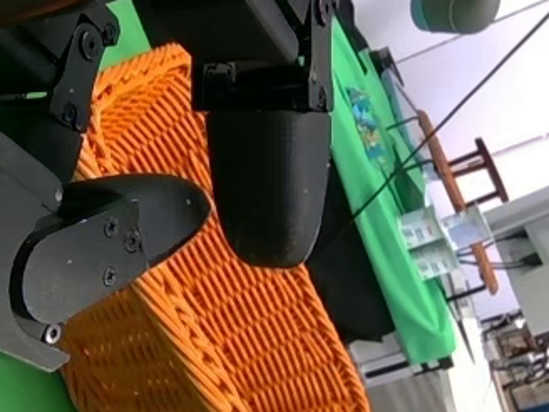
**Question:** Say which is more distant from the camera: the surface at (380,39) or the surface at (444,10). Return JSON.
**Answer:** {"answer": "surface at (380,39)"}

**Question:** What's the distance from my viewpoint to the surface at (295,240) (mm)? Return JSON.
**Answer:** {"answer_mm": 152}

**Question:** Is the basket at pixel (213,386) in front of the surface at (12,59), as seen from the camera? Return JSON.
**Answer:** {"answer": false}

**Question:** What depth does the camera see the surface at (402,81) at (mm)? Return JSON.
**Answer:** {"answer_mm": 1866}

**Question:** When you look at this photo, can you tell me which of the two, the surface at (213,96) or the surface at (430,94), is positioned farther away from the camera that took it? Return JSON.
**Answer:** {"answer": "surface at (430,94)"}

